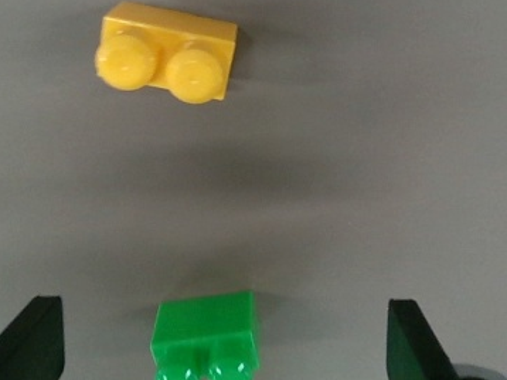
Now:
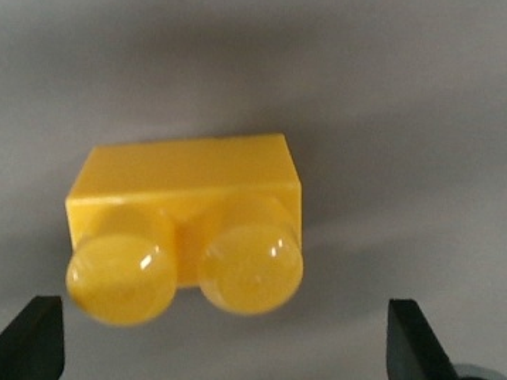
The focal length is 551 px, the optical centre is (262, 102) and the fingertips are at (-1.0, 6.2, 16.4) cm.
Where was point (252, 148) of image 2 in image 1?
[216, 24]
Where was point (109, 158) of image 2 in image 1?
[131, 7]
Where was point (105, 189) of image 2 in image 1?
[125, 18]
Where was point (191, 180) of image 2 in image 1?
[175, 27]
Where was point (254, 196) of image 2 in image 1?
[209, 43]
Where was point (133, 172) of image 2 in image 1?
[143, 15]
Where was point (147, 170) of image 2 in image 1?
[151, 17]
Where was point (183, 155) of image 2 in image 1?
[174, 16]
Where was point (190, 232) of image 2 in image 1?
[167, 52]
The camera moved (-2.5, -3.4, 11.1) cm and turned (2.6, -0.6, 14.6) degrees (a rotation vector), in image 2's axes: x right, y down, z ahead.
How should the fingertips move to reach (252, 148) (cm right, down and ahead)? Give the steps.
In image 1: (216, 24)
Lens distortion: small
Corrected for the turn = (216, 24) rotated by (-2.6, 0.6, -14.6) degrees = (207, 62)
Shift in y = 62 − 148 = -86 px
Pixels from centre = 62 − 102 = -40 px
Depth = (focal length × move down − pixels from centre × move ahead) / shift = (551 × (-3.4) − (-40) × 11.1) / (-86) = (-1873.4 − (-444)) / (-86) = -1429.4 / (-86) = 16.6 cm
Right of the camera = (x − centre x) × depth / focal length = (252 − 262) × 16.6 / 551 = -0.3 cm
Down from the camera = (y − centre y) × depth / focal length = (148 − 102) × 16.6 / 551 = 1.4 cm
Offset = (right, down, depth) − fingertips = (-0.3, 1.4, 16.6) − (-1.0, 6.2, 16.4) = (0.7, -4.8, 0.2) cm
If I closed now, would that point be between the fingertips? no
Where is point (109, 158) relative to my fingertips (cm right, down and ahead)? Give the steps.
In image 1: (131, 7)
Lens distortion: small
Corrected for the turn = (131, 7) rotated by (-2.6, 0.6, -14.6) degrees = (121, 67)
Shift in y = 67 − 158 = -91 px
Pixels from centre = 67 − 102 = -35 px
Depth = (focal length × move down − pixels from centre × move ahead) / shift = (551 × (-3.4) − (-35) × 11.1) / (-91) = (-1873.4 − (-388.5)) / (-91) = -1484.9 / (-91) = 16.3 cm
Right of the camera = (x − centre x) × depth / focal length = (109 − 262) × 16.3 / 551 = -4.5 cm
Down from the camera = (y − centre y) × depth / focal length = (158 − 102) × 16.3 / 551 = 1.7 cm
Offset = (right, down, depth) − fingertips = (-4.5, 1.7, 16.3) − (-1.0, 6.2, 16.4) = (-3.5, -4.5, -0.1) cm
If I closed now, would that point be between the fingertips? no
